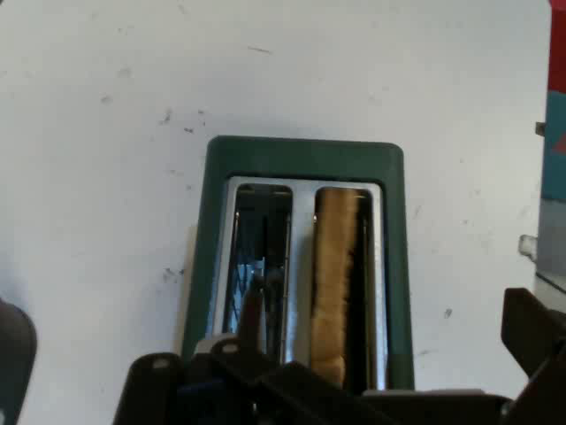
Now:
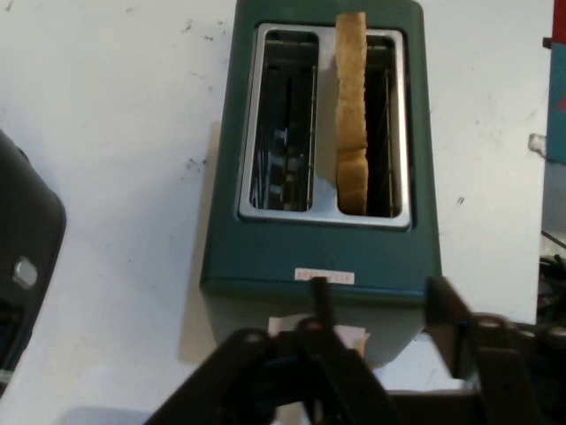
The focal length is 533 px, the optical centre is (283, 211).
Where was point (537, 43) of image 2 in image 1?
[528, 131]
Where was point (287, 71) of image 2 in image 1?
[262, 211]
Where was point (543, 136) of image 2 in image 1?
[534, 238]
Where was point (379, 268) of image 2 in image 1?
out of view
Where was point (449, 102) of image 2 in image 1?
[436, 199]
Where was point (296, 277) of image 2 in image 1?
out of view
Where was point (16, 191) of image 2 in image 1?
out of view
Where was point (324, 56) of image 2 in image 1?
[297, 214]
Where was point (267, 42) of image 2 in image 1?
[239, 192]
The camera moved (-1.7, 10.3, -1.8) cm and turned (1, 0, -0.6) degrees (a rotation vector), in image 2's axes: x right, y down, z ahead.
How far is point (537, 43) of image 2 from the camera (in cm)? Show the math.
Same point in image 1: (528, 131)
Lens distortion: small
With the camera's turn undone = (528, 131) rotated by (-1, 0, 0.6) degrees = (528, 143)
Shift in y = 143 - 43 = 100 px
Pixels from centre = 143 - 211 = -68 px
Depth = (focal length * move down - pixels from centre * move ahead) / shift = (533 * 10.3 - (-68) * (-1.8)) / 100 = (5489.9 - 122.4) / 100 = 5367.5 / 100 = 53.7 cm
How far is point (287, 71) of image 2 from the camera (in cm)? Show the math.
Same point in image 1: (262, 211)
Lens distortion: small
With the camera's turn undone = (262, 211) rotated by (-1, 0, 0.6) degrees = (262, 220)
Shift in y = 220 - 71 = 149 px
Pixels from centre = 220 - 211 = 9 px
Depth = (focal length * move down - pixels from centre * move ahead) / shift = (533 * 10.3 - 9 * (-1.8)) / 149 = (5489.9 - (-16.2)) / 149 = 5506.1 / 149 = 37.0 cm
